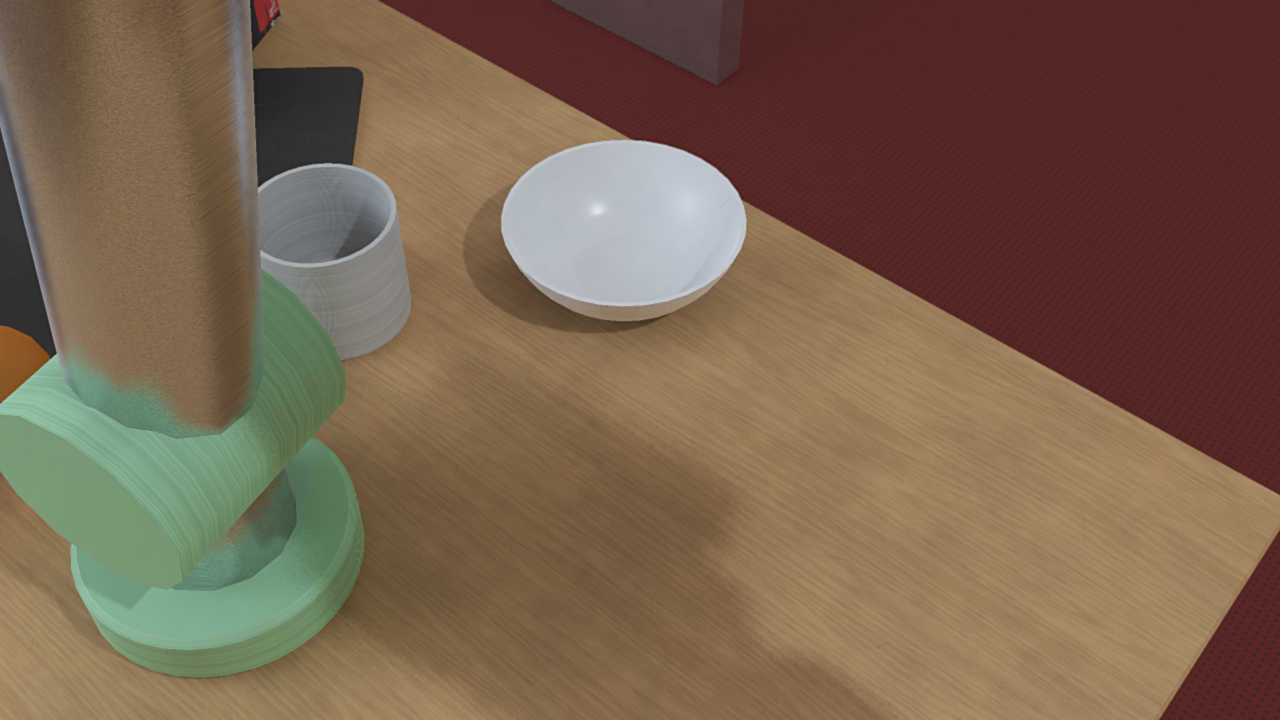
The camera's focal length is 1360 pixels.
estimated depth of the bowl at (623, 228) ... 0.89m
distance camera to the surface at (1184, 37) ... 2.34m
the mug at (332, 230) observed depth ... 0.85m
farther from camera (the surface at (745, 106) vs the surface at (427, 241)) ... the surface at (745, 106)
